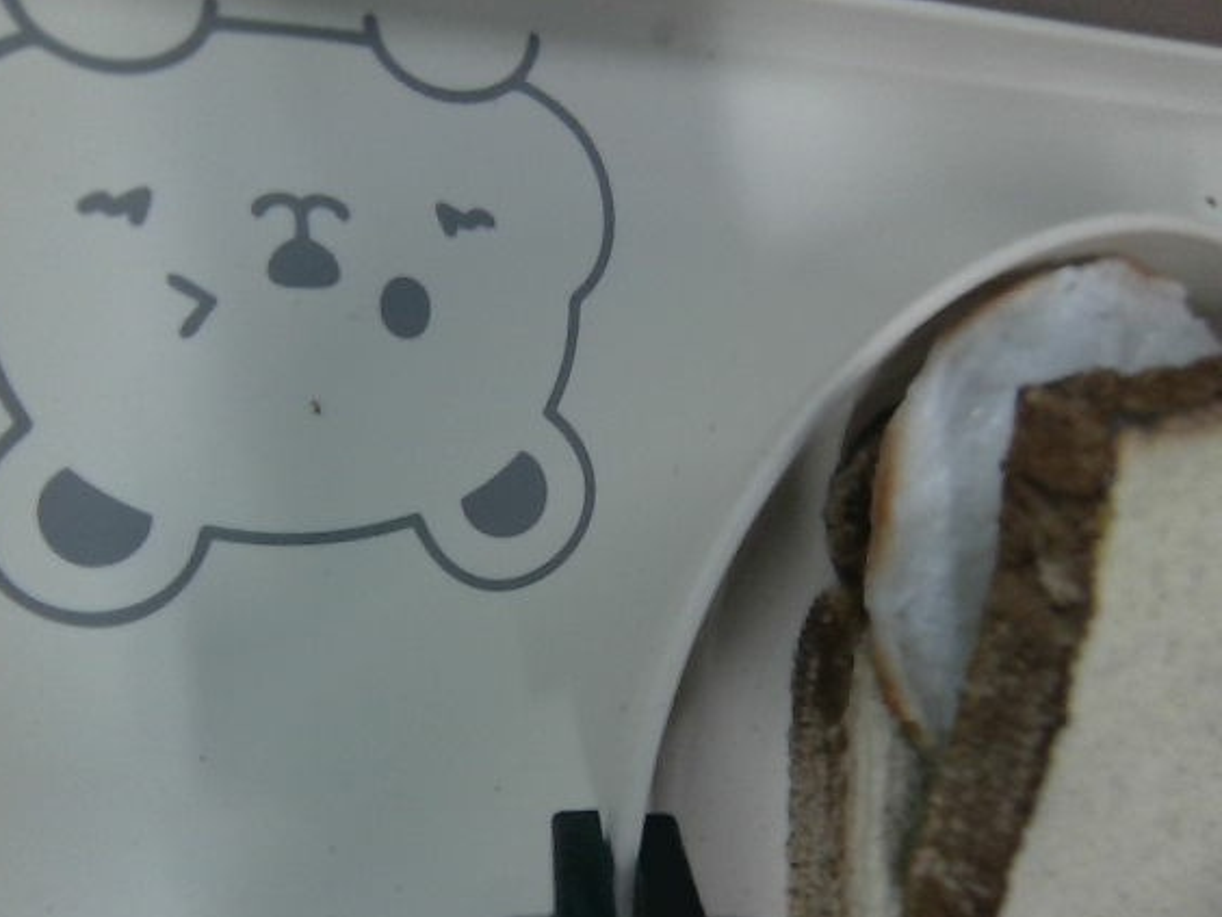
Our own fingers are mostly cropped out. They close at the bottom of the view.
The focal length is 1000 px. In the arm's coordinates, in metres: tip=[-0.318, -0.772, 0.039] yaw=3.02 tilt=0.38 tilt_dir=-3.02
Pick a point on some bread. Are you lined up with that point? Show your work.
Bread: pixel (1116, 712)
Spot straight below the gripper: (535, 816)
Offset right in the picture ~ 0.070 m
Offset up in the picture ~ 0.027 m
Picture right, in the arm's axes = (cos(yaw), sin(yaw)) = (cos(3.02), sin(3.02)) = (-0.993, 0.121)
Picture up, in the arm's axes = (-sin(yaw), cos(yaw)) = (-0.121, -0.993)
Move = offset right * picture right + offset up * picture up = 0.070 * (-0.993, 0.121) + 0.027 * (-0.121, -0.993) = (-0.073, -0.018) m
Goal = tip + move = (-0.318, -0.772) + (-0.073, -0.018) = (-0.391, -0.790) m
Distance to move = sqrt((-0.073)**2 + (-0.018)**2) = 0.075 m
Lined up (within 0.02 m)? 0.075 >= 0.02, so no
